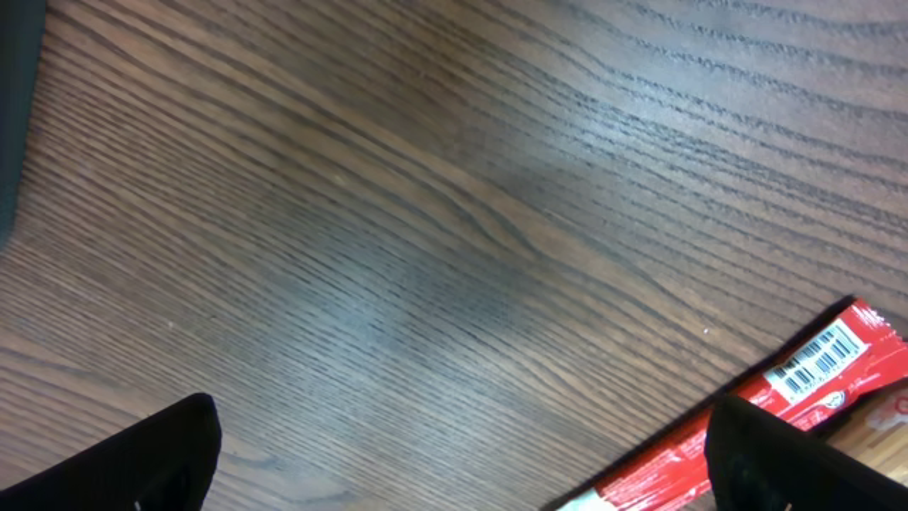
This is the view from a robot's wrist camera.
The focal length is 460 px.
Is it a move to the right to line the TCP up with the barcode located at (x=822, y=356)?
yep

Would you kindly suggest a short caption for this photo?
Red wrapper on a dark wooden surface

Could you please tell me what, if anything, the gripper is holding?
The gripper doesn't appear to be holding anything; its fingers are apart with bare tabletop between them.

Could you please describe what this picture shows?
A dark wood-grain surface is seen from above, with two black gripper fingers at the bottom, a shiny red package with a barcode and a partly visible brown item at the lower right, and a dark object at the upper left edge.

